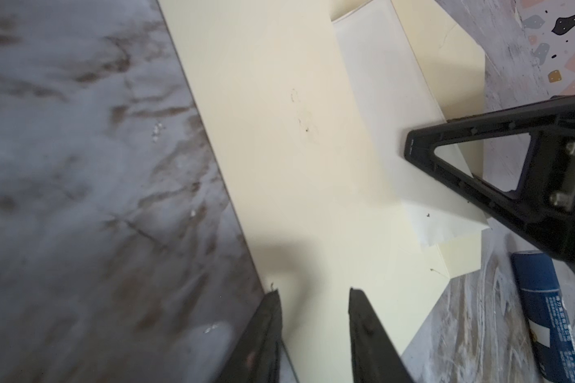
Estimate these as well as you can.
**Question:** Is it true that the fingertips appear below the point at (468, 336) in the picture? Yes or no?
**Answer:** No.

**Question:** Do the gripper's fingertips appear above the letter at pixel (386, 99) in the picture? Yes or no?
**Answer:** No.

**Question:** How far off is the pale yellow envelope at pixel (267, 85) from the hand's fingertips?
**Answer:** 8.5cm.

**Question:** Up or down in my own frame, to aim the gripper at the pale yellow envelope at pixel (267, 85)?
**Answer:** Up.

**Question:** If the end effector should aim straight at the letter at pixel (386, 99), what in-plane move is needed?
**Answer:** Right: 4.2cm, up: 4.4cm.

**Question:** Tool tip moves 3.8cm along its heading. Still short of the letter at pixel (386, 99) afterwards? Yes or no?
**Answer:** Yes.

